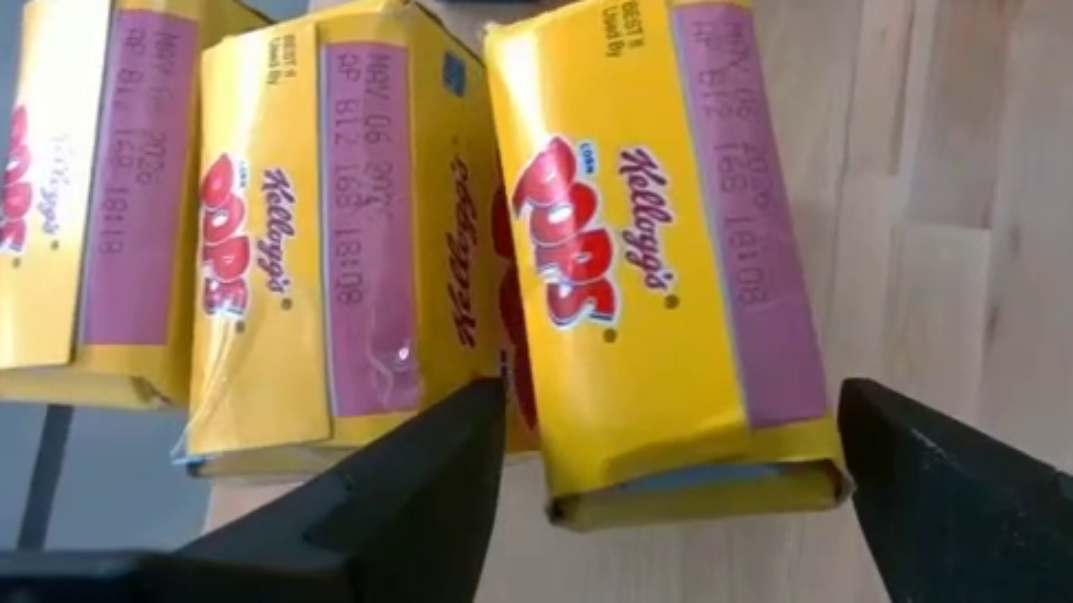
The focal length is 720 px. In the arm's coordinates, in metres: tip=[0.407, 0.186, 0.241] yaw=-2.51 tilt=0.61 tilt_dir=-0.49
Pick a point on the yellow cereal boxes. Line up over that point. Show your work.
Yellow cereal boxes: at (645, 239)
Going straight down, the gripper lands at: (682, 413)
Offset right in the picture: about -0.001 m
Offset up in the picture: about 0.023 m
Picture right, in the arm's axes = (cos(yaw), sin(yaw)) = (cos(-2.51), sin(-2.51)) = (-0.807, -0.590)
Picture up, in the arm's axes = (-sin(yaw), cos(yaw)) = (0.590, -0.807)
Move = offset right * picture right + offset up * picture up = -0.001 * (-0.807, -0.590) + 0.023 * (0.590, -0.807) = (0.014, -0.018) m
Goal = tip + move = (0.407, 0.186) + (0.014, -0.018) = (0.421, 0.168) m
Distance to move = sqrt(0.014^2 + (-0.018)^2) = 0.023 m
Lined up before the move (within 0.02 m)? 0.023 >= 0.02, so no
